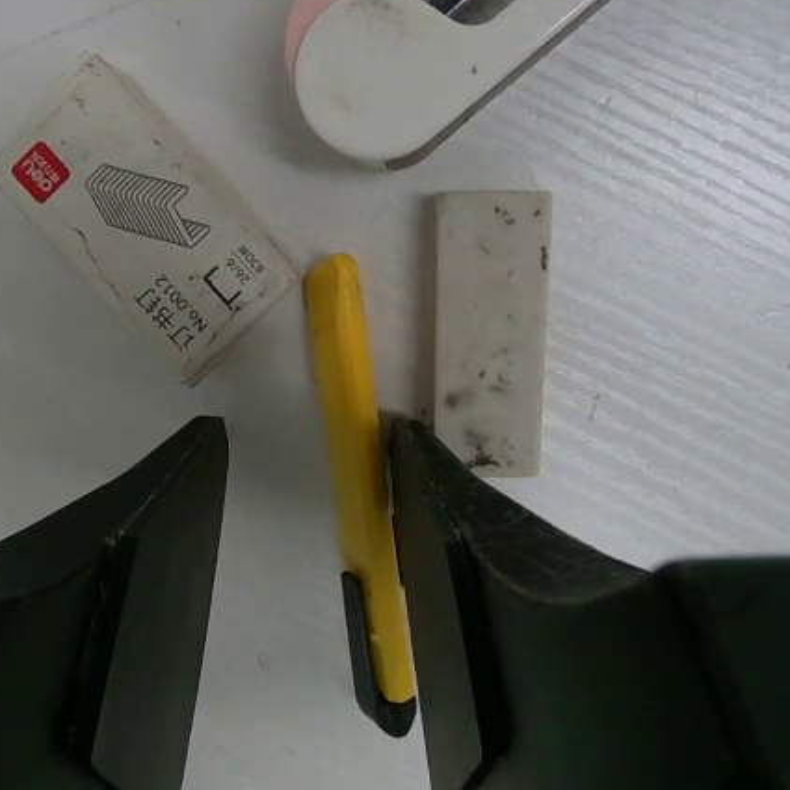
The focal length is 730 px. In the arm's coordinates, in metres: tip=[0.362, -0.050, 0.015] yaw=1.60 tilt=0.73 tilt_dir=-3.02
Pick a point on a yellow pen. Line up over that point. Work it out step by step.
Yellow pen: at (352, 476)
Where the gripper would land: (308, 428)
Gap right in the image ≈ 0.010 m
Gap up in the image ≈ -0.008 m
Image right, in the arm's axes = (cos(yaw), sin(yaw)) = (cos(1.60), sin(1.60)) = (-0.029, 1.000)
Image up, in the arm's axes = (-sin(yaw), cos(yaw)) = (-1.000, -0.029)
Move = gap right · image right + gap up · image up = 0.010 · (-0.029, 1.000) + (-0.008) · (-1.000, -0.029) = (0.008, 0.010) m
New position = tip + move = (0.362, -0.050) + (0.008, 0.010) = (0.370, -0.040) m
Distance to move = √(0.008² + 0.010²) = 0.013 m
Lined up before moving (within 0.02 m)? 0.013 < 0.02, so yes
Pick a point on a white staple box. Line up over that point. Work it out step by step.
White staple box: at (144, 244)
Where the gripper would land: (308, 428)
Gap right in the image ≈ -0.027 m
Gap up in the image ≈ 0.039 m
Image right, in the arm's axes = (cos(yaw), sin(yaw)) = (cos(1.60), sin(1.60)) = (-0.029, 1.000)
Image up, in the arm's axes = (-sin(yaw), cos(yaw)) = (-1.000, -0.029)
Move = gap right · image right + gap up · image up = -0.027 · (-0.029, 1.000) + 0.039 · (-1.000, -0.029) = (-0.038, -0.028) m
New position = tip + move = (0.362, -0.050) + (-0.038, -0.028) = (0.324, -0.078) m
Distance to move = √((-0.038)² + (-0.028)²) = 0.047 m
Lined up before moving (within 0.02 m)? 0.047 ≥ 0.02, so no
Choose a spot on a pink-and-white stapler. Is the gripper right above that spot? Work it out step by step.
Pink-and-white stapler: at (452, 0)
Where the gripper would land: (308, 428)
Gap right in the image ≈ 0.028 m
Gap up in the image ≈ 0.077 m
Image right, in the arm's axes = (cos(yaw), sin(yaw)) = (cos(1.60), sin(1.60)) = (-0.029, 1.000)
Image up, in the arm's axes = (-sin(yaw), cos(yaw)) = (-1.000, -0.029)
Move = gap right · image right + gap up · image up = 0.028 · (-0.029, 1.000) + 0.077 · (-1.000, -0.029) = (-0.078, 0.026) m
New position = tip + move = (0.362, -0.050) + (-0.078, 0.026) = (0.284, -0.024) m
Distance to move = √((-0.078)² + 0.026²) = 0.082 m
Lined up (within 0.02 m)? 0.082 ≥ 0.02, so no
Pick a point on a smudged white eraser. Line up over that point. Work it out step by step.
Smudged white eraser: at (495, 329)
Where the gripper would land: (308, 428)
Gap right in the image ≈ 0.037 m
Gap up in the image ≈ 0.023 m
Image right, in the arm's axes = (cos(yaw), sin(yaw)) = (cos(1.60), sin(1.60)) = (-0.029, 1.000)
Image up, in the arm's axes = (-sin(yaw), cos(yaw)) = (-1.000, -0.029)
Move = gap right · image right + gap up · image up = 0.037 · (-0.029, 1.000) + 0.023 · (-1.000, -0.029) = (-0.024, 0.036) m
New position = tip + move = (0.362, -0.050) + (-0.024, 0.036) = (0.338, -0.014) m
Distance to move = √((-0.024)² + 0.036²) = 0.043 m
Lined up before moving (within 0.02 m)? 0.043 ≥ 0.02, so no
